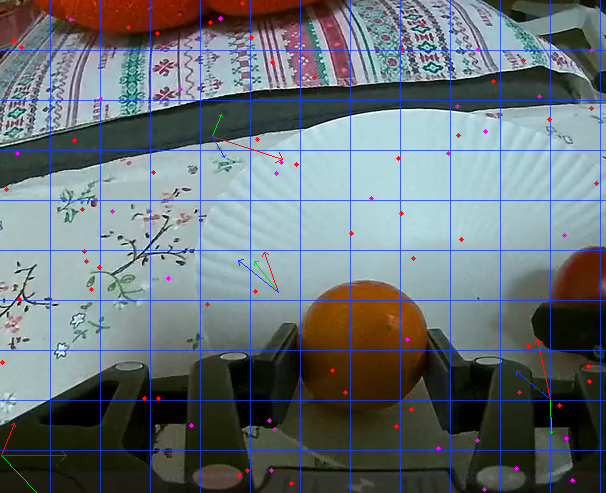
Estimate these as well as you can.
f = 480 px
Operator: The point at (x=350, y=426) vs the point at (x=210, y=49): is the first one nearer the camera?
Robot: Yes
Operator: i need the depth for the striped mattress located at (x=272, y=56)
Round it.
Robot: I'd say 0.32 m.
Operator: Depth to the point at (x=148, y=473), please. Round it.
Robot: It's roughly 0.06 m from the lens.
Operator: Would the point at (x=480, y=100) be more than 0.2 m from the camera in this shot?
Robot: Yes
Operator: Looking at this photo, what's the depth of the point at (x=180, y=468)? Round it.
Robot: It's about 0.17 m away.
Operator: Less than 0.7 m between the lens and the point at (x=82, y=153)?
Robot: Yes
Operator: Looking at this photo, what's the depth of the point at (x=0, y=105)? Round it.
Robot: Close to 0.30 m.
